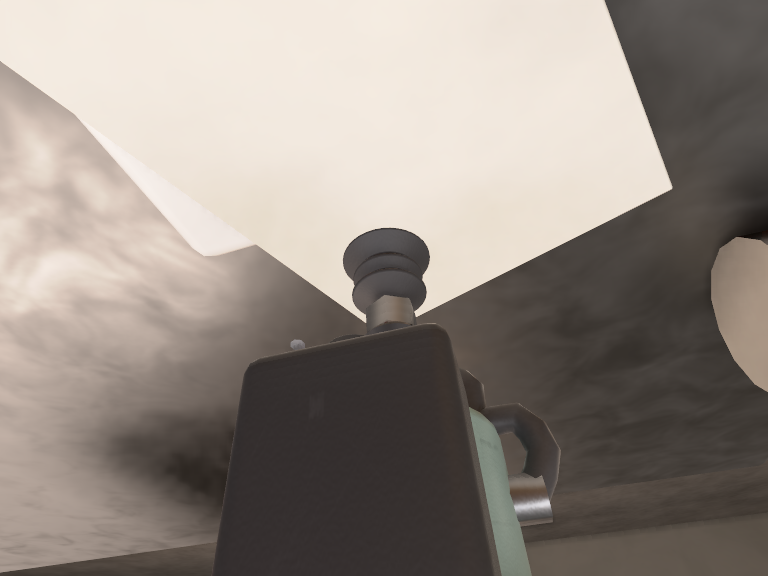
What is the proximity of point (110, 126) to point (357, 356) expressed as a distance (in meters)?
0.154

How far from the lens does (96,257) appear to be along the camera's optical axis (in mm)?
285

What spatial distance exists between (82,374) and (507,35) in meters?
0.391

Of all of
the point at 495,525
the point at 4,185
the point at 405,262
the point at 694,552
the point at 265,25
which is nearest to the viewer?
the point at 495,525

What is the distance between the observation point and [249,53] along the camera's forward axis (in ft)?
0.498

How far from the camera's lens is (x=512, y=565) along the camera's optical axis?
72 millimetres

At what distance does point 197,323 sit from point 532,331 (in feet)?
0.826

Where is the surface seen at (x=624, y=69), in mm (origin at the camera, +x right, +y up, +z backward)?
(83, 76, -163)

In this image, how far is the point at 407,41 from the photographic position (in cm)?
15.2

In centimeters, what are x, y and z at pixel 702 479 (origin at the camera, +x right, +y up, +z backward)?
(201.0, -120.8, -297.2)

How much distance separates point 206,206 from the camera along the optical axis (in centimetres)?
19.6

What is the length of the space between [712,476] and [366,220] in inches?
142.79

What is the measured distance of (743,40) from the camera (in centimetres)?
21.0

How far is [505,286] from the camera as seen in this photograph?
1.070 feet

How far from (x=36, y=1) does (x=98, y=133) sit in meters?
0.045

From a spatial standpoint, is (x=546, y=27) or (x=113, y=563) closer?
(x=546, y=27)

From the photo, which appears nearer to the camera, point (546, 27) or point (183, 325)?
point (546, 27)

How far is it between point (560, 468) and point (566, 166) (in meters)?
0.515

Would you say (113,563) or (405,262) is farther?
(113,563)

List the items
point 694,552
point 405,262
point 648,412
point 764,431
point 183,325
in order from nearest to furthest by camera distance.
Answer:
point 405,262 → point 183,325 → point 648,412 → point 764,431 → point 694,552

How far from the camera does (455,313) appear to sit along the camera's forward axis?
346mm

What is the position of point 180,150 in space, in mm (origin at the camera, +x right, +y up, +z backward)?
(-76, 51, -176)

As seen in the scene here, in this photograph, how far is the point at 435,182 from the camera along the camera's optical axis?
0.194 m
